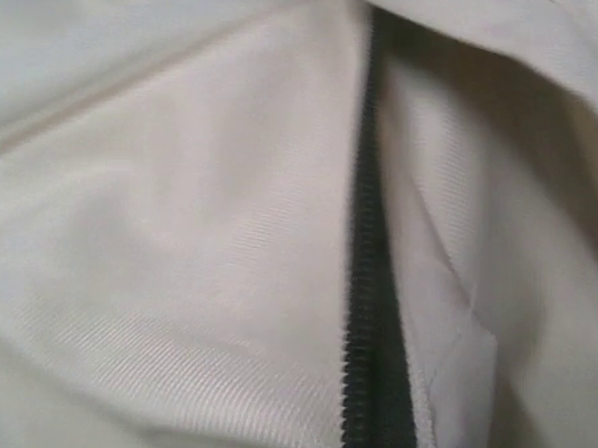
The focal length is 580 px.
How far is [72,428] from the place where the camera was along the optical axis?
0.19m

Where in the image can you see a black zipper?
(367, 337)

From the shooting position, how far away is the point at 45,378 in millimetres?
193

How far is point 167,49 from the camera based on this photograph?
0.793 ft

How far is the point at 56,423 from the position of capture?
0.19 metres

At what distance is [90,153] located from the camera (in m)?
0.24

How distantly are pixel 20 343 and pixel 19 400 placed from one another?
18mm

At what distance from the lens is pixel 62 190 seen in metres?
0.23

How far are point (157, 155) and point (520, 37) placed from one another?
0.486 ft

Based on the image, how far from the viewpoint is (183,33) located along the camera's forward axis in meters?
0.24

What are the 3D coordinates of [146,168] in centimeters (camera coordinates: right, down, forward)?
(-6.0, -2.2, 23.3)

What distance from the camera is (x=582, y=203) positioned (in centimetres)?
15.3

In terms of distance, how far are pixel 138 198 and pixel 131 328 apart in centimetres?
5.5

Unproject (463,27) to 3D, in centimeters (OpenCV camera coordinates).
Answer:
(4.3, -5.1, 14.6)

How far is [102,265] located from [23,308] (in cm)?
2.9

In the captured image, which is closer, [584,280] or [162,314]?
[584,280]

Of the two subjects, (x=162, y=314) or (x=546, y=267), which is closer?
(x=546, y=267)
